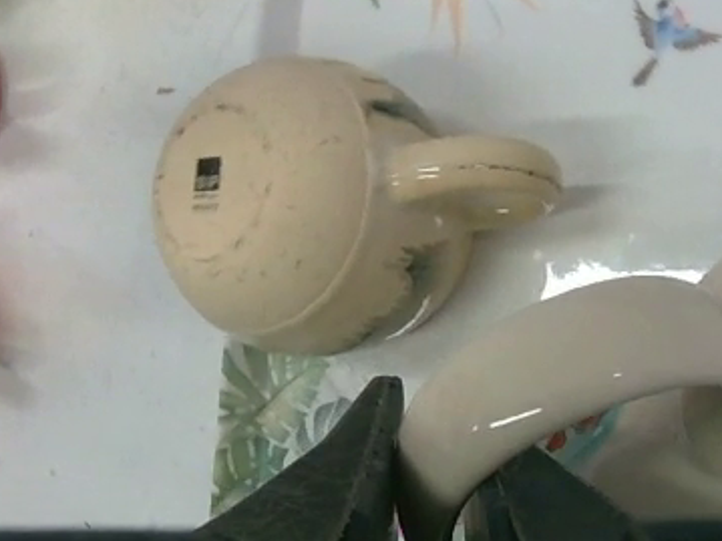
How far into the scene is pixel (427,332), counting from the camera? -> 0.300 m
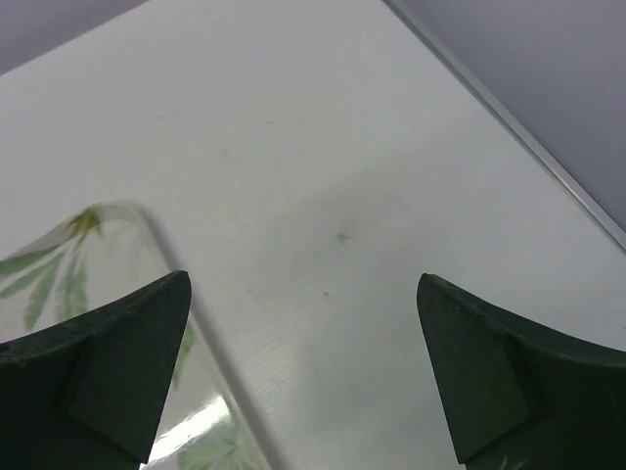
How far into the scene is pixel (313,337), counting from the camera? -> 0.306 m
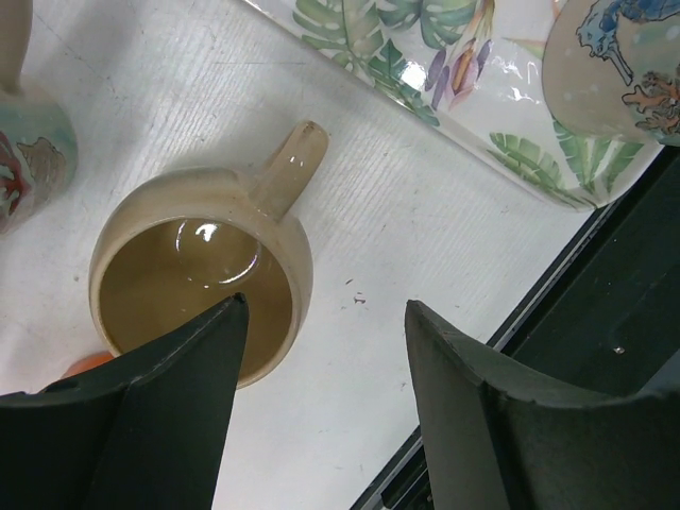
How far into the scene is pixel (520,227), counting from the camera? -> 0.282 m
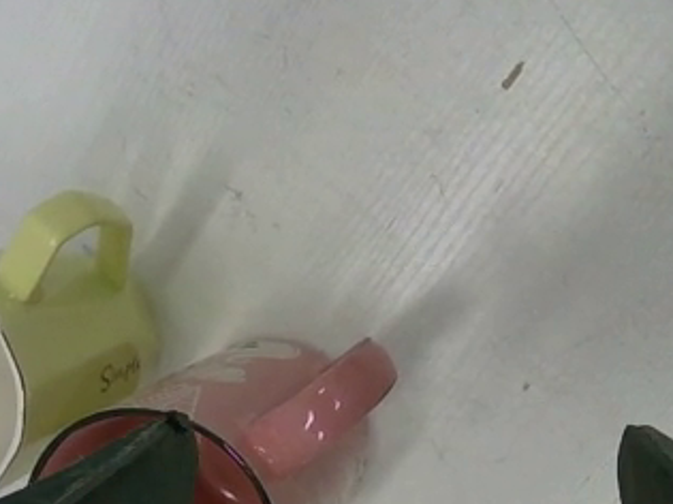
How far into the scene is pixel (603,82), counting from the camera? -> 0.319 m
